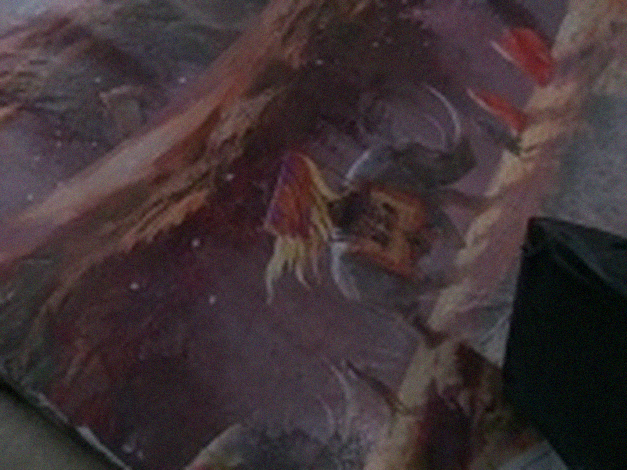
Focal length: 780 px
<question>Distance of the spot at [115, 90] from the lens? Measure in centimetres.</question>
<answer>It's 11.6 centimeters away.</answer>
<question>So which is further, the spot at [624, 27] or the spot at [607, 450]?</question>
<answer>It would be the spot at [624, 27].</answer>
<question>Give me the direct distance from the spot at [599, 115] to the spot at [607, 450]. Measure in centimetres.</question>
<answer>About 6.9 centimeters.</answer>
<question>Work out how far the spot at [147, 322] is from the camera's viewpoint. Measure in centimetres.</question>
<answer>It's 10.0 centimeters away.</answer>
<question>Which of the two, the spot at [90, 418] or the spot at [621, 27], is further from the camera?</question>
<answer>the spot at [621, 27]</answer>
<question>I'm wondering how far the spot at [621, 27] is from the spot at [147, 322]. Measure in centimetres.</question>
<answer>That's roughly 10.1 centimeters.</answer>
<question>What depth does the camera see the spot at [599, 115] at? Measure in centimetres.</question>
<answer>I'd say 13.6 centimeters.</answer>
